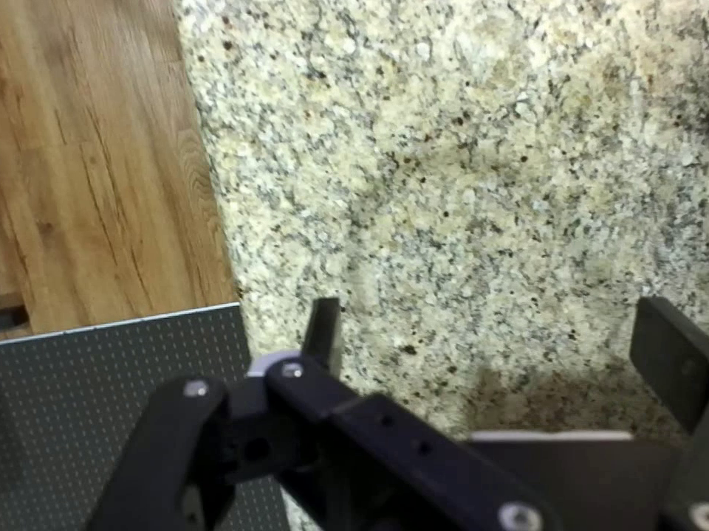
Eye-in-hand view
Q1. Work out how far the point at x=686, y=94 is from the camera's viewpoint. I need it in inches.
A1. 16.0

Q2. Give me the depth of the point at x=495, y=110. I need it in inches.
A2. 16.2

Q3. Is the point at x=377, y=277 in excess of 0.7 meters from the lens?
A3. no

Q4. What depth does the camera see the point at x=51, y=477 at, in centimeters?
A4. 144.7

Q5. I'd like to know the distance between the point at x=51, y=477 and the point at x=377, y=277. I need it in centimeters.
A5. 138.8

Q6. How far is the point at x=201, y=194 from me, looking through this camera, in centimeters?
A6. 127.5

